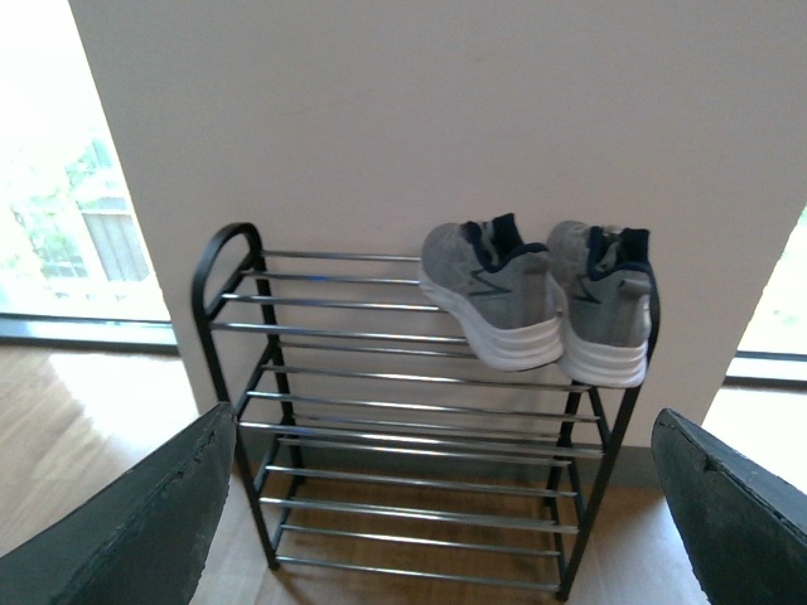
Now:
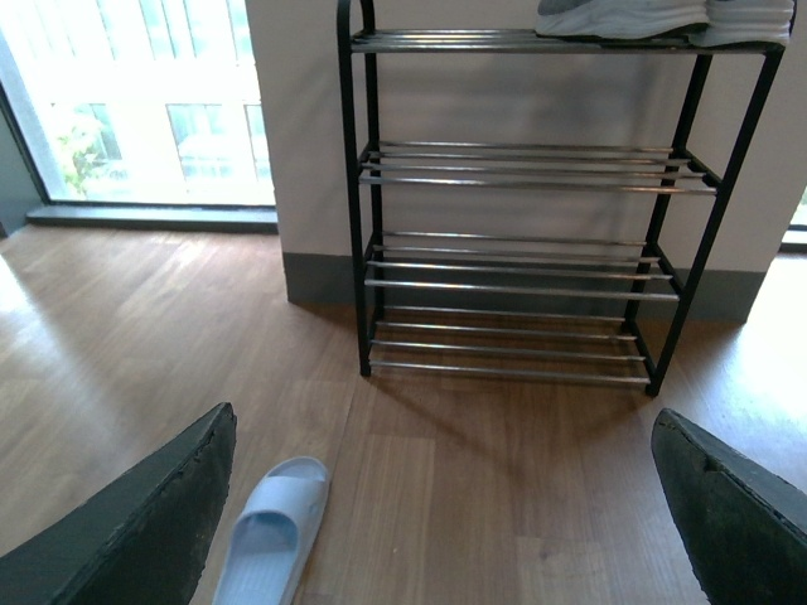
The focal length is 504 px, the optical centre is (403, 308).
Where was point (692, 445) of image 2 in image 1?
on the gripper
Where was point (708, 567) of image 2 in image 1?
on the gripper
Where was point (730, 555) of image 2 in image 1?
on the gripper
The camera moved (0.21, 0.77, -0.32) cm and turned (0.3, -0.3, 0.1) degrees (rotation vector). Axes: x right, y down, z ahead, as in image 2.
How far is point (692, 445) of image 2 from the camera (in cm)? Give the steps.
Same point in image 1: it moves with the camera, so can't triangulate
Depth ~ 8.7 cm
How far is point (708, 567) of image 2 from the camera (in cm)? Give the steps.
Same point in image 1: it moves with the camera, so can't triangulate
Depth ~ 8.2 cm
